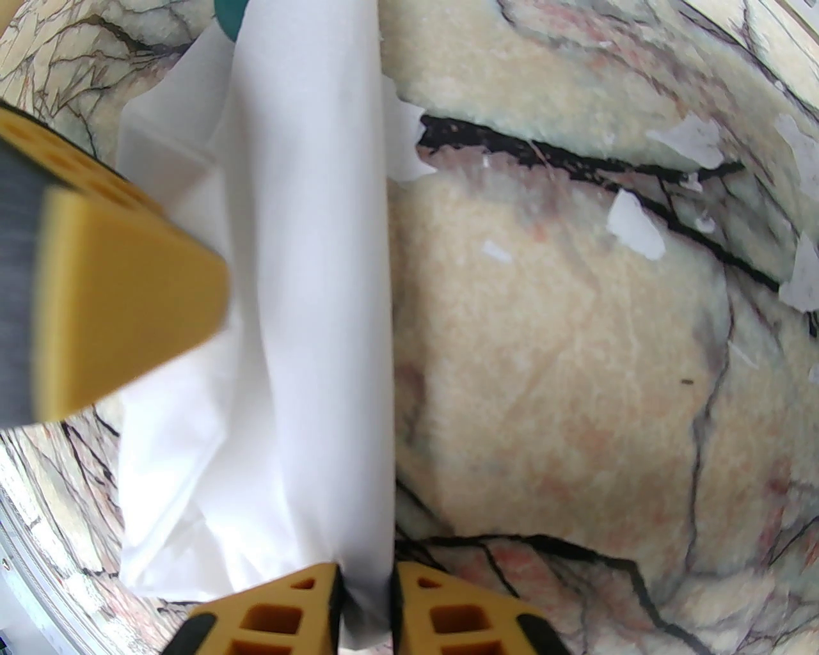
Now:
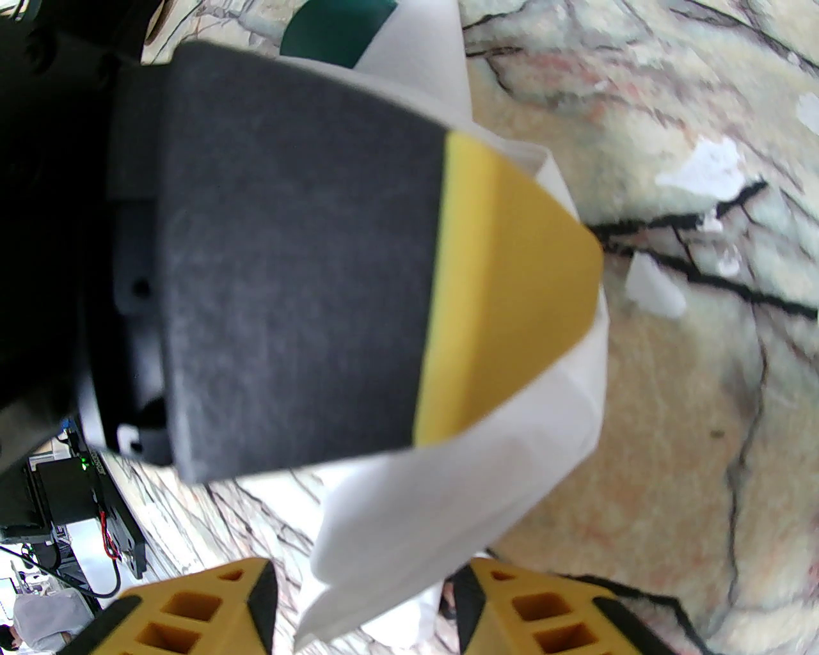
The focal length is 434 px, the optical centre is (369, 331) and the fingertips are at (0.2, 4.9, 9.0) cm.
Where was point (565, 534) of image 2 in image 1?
[518, 485]
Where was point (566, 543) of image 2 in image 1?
[518, 496]
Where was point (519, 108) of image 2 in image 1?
[520, 39]
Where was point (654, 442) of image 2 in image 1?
[625, 384]
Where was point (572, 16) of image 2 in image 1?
out of view
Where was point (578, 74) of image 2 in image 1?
[584, 29]
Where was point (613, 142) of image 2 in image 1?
[610, 91]
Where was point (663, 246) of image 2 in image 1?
[648, 191]
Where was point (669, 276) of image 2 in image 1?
[651, 219]
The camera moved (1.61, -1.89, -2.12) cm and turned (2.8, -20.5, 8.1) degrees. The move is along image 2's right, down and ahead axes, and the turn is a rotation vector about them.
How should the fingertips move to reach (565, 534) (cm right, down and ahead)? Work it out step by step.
Match in image 1: (518, 485)
Lens distortion: too large to triangulate
Depth by eye ~ 8.6 cm
Right of the camera ~ 4.7 cm
Down from the camera ~ 4.9 cm
Offset = (right, down, depth) - fingertips = (4.7, 4.9, 8.6) - (0.2, 4.9, 9.0) = (4.5, 0.0, -0.4) cm
Would closing now pinch that exact spot? maybe
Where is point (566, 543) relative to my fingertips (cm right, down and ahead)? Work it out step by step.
Match in image 1: (518, 496)
Lens distortion: too large to triangulate
Depth by eye ~ 8.6 cm
Right of the camera ~ 4.8 cm
Down from the camera ~ 5.1 cm
Offset = (right, down, depth) - fingertips = (4.8, 5.1, 8.6) - (0.2, 4.9, 9.0) = (4.6, 0.2, -0.4) cm
Would closing now pinch that exact spot? maybe
